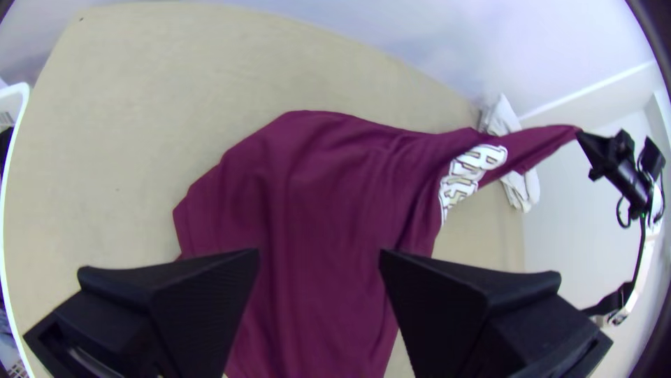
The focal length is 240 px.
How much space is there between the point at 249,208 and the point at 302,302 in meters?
0.11

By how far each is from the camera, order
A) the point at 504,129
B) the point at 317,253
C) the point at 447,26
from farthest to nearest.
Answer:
1. the point at 504,129
2. the point at 447,26
3. the point at 317,253

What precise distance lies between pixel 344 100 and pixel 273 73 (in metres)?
0.11

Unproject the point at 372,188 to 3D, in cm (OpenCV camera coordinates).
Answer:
(6.6, -0.6, 29.4)

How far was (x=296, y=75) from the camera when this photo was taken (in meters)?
0.29

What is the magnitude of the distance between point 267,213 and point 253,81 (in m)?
0.16

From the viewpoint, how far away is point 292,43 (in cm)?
29.9

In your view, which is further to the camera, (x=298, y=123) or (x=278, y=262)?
(x=298, y=123)

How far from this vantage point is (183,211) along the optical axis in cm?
19.3

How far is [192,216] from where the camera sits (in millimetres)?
197

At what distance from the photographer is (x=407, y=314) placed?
0.08 meters

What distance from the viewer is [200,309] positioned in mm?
60

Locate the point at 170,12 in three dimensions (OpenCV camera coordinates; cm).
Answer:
(-20.9, -25.5, 21.7)

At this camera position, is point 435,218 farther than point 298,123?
Yes

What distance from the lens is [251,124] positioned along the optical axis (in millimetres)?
247

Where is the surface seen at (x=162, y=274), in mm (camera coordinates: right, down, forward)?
(-43, 22, 53)

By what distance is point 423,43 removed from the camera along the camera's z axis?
459mm

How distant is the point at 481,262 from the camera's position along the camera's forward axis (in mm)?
417

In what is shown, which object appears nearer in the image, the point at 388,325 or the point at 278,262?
the point at 278,262

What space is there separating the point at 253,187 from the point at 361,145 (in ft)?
0.49

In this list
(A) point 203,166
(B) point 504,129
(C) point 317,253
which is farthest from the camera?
(B) point 504,129

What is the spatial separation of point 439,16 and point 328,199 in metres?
0.47

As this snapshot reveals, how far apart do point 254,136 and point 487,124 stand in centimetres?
59.0
